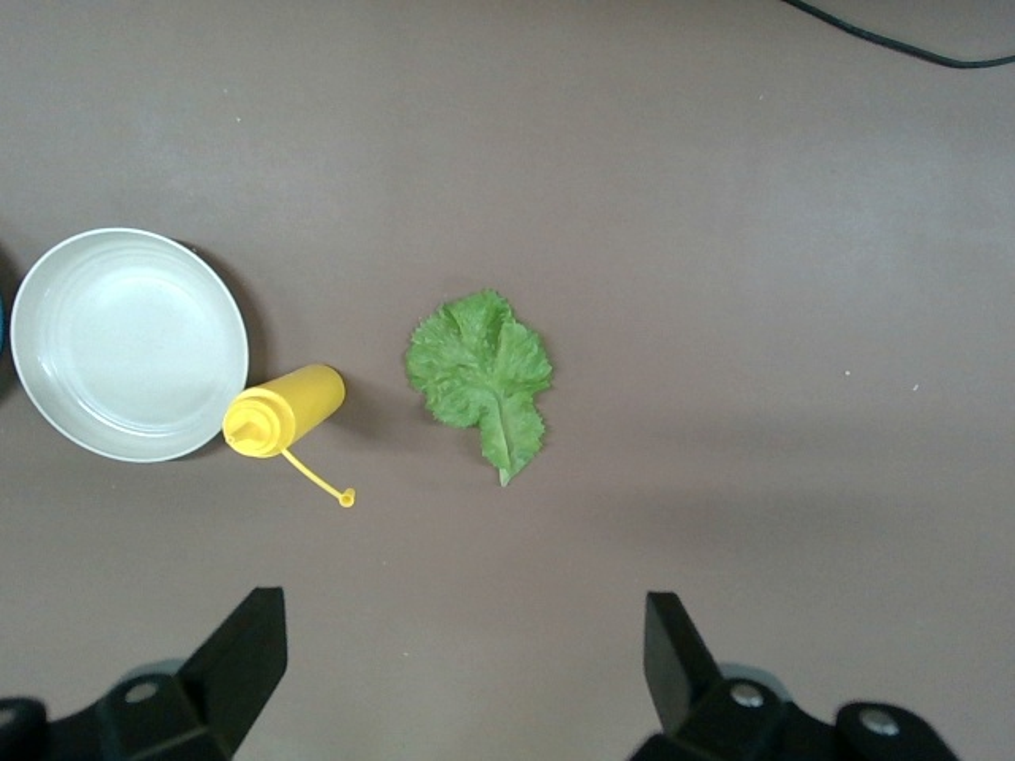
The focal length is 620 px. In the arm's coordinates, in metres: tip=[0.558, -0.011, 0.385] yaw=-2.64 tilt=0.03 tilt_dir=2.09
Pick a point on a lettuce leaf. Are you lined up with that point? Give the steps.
Lettuce leaf: at (481, 368)
Spot straight below the gripper: (494, 391)
Offset right in the image ~ -0.010 m
Offset up in the image ~ 0.021 m
Image right, in the arm's axes = (cos(yaw), sin(yaw)) = (cos(-2.64), sin(-2.64)) = (-0.877, -0.481)
Image up, in the arm's axes = (-sin(yaw), cos(yaw)) = (0.481, -0.877)
Move = offset right * image right + offset up * image up = -0.010 * (-0.877, -0.481) + 0.021 * (0.481, -0.877) = (0.019, -0.014) m
New position = tip + move = (0.558, -0.011) + (0.019, -0.014) = (0.577, -0.025) m
Length of the move = sqrt(0.019**2 + (-0.014)**2) = 0.024 m
Lined up (within 0.02 m)? 0.024 >= 0.02, so no
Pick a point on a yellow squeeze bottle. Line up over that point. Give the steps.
Yellow squeeze bottle: at (273, 413)
Spot straight below the gripper: (494, 391)
Offset right in the image ~ -0.140 m
Offset up in the image ~ 0.009 m (as if seen from straight overhead; perspective puts the point's pixel below the landing spot)
Image right, in the arm's axes = (cos(yaw), sin(yaw)) = (cos(-2.64), sin(-2.64)) = (-0.877, -0.481)
Image up, in the arm's axes = (-sin(yaw), cos(yaw)) = (0.481, -0.877)
Move = offset right * image right + offset up * image up = -0.140 * (-0.877, -0.481) + 0.009 * (0.481, -0.877) = (0.127, 0.059) m
New position = tip + move = (0.558, -0.011) + (0.127, 0.059) = (0.685, 0.048) m
Length of the move = sqrt(0.127**2 + 0.059**2) = 0.140 m
Lined up before the move (within 0.02 m)? 0.140 >= 0.02, so no
